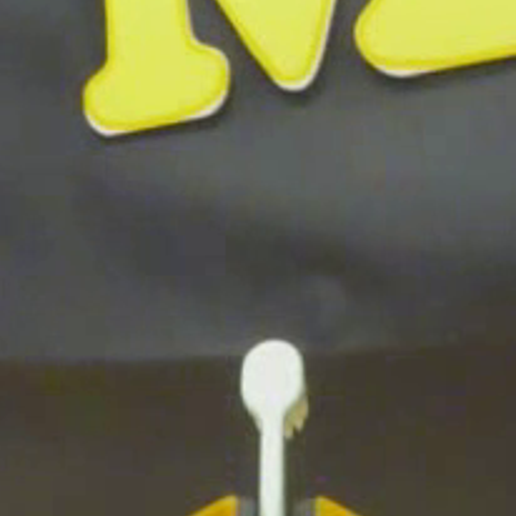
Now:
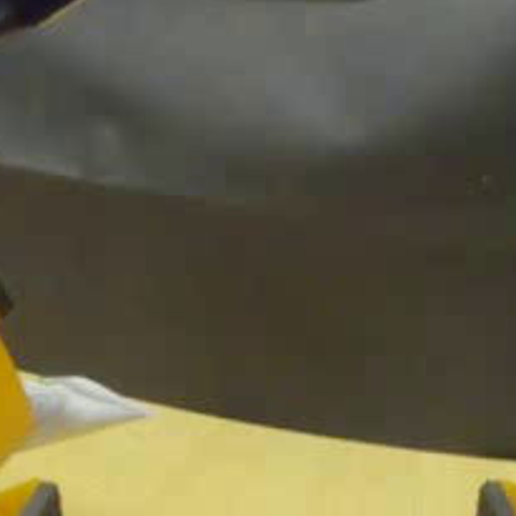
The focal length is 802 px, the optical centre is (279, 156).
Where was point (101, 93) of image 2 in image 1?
[303, 245]
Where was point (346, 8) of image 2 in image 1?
out of view
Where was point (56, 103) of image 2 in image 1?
[252, 271]
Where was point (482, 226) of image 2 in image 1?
out of view
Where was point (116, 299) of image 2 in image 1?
[402, 459]
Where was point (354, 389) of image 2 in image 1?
out of view
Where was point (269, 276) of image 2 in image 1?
out of view
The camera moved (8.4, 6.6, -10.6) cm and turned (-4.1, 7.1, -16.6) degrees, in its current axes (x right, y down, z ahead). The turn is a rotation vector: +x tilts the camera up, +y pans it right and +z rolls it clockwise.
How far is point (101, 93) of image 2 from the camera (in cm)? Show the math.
In image 1: (303, 245)
Lens distortion: too large to triangulate
Depth by eye ≈ 59.2 cm
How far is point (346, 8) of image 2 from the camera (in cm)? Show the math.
In image 1: out of view, so can't triangulate
Depth by eye ≈ 55.1 cm
